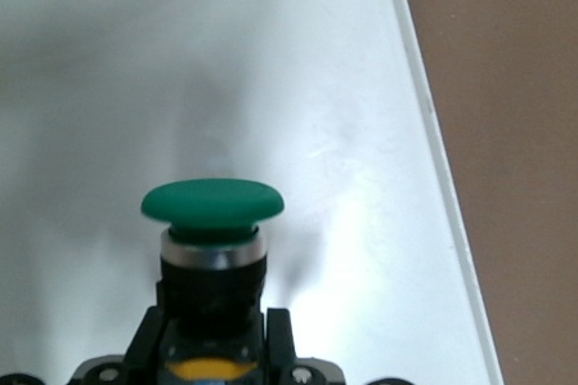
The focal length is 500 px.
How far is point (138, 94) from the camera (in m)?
0.209
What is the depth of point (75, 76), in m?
0.207
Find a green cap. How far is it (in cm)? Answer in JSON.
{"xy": [215, 210], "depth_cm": 13.6}
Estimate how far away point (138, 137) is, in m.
0.209
